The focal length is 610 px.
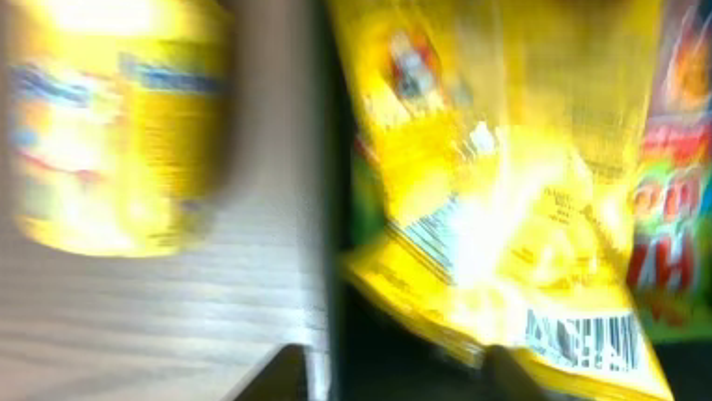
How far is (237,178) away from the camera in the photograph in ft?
0.817

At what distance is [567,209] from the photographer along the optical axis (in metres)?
0.167

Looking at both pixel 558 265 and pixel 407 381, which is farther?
pixel 407 381

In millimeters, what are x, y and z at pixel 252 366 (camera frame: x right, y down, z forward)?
(-43, 70, 264)

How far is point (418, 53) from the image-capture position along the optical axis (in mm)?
179

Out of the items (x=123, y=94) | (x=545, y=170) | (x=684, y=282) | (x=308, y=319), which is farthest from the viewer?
(x=308, y=319)

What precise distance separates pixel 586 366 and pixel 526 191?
0.185 ft

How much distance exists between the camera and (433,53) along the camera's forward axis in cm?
17.7

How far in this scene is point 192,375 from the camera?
267 mm

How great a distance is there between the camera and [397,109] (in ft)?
0.596

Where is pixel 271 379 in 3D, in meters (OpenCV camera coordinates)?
(-0.011, 0.023, 0.082)

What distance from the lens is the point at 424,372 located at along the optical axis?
196mm

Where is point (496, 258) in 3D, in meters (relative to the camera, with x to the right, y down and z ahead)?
(0.040, 0.016, 0.172)

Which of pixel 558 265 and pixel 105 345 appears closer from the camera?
pixel 558 265

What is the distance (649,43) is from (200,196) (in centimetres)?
15.4

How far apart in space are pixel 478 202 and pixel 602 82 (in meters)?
0.052

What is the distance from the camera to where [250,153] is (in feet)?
0.809

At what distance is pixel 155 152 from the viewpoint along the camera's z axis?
0.196 m

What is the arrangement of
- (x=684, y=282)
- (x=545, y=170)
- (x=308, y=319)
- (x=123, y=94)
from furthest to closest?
(x=308, y=319), (x=684, y=282), (x=123, y=94), (x=545, y=170)

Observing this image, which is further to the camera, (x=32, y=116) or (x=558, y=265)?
(x=32, y=116)

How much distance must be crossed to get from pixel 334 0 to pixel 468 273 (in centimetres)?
9.9

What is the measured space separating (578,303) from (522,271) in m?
0.019
